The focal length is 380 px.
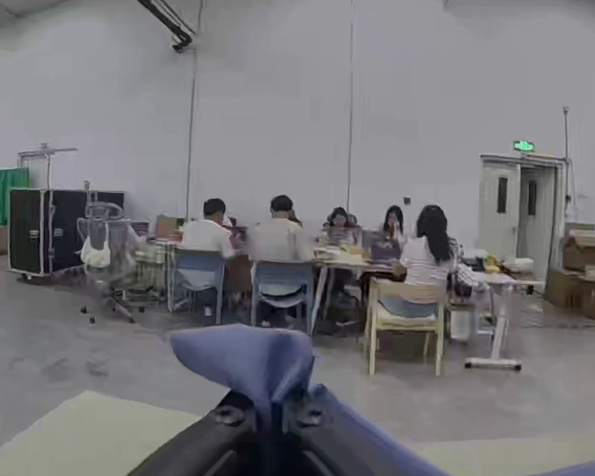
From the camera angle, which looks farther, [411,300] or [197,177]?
[197,177]

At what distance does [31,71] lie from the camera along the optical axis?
625.4cm

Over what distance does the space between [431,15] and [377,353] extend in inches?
208.92

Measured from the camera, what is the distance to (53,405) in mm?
1772

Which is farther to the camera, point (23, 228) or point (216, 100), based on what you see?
point (216, 100)

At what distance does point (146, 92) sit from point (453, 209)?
5459mm

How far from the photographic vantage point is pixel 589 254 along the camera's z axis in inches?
187.44

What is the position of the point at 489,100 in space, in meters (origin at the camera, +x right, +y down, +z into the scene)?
(3.082, -2.156, 5.336)

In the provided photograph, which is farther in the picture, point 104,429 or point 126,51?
point 126,51

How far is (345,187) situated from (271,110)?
5.489 ft

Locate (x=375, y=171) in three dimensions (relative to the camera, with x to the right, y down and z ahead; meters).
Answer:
(1.196, -1.000, 5.660)

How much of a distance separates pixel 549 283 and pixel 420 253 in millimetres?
4196

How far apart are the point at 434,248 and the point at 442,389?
39.37 inches

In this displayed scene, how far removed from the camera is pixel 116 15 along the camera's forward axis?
5931 mm

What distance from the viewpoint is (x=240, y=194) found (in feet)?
19.470

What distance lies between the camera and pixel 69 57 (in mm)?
6115

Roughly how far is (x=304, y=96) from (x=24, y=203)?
4388 mm

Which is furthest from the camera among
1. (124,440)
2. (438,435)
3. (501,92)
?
(501,92)

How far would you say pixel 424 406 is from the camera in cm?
222.8

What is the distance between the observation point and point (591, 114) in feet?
16.766

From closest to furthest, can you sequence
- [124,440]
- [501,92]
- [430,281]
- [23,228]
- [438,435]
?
[124,440] → [438,435] → [430,281] → [23,228] → [501,92]

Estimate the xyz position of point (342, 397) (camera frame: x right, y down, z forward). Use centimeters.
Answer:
(30.2, 103.8, 234.3)

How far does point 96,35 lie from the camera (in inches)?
236.65
